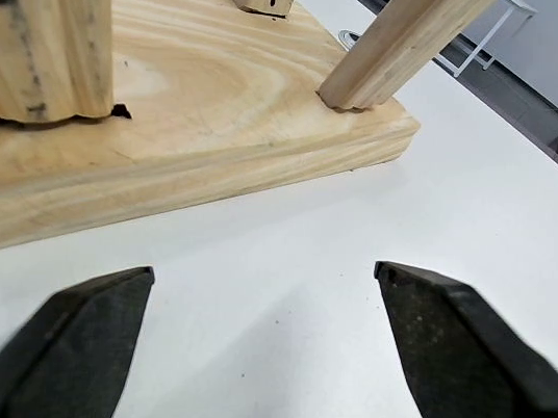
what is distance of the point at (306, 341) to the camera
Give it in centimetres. ~12.4 centimetres
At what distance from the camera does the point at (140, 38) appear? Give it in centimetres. ~16.0 centimetres
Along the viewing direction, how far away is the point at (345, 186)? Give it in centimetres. ~20.1 centimetres
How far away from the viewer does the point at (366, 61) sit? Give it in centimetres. ~17.2 centimetres
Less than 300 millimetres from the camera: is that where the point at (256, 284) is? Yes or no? Yes
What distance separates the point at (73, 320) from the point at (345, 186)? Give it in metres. ~0.167 metres
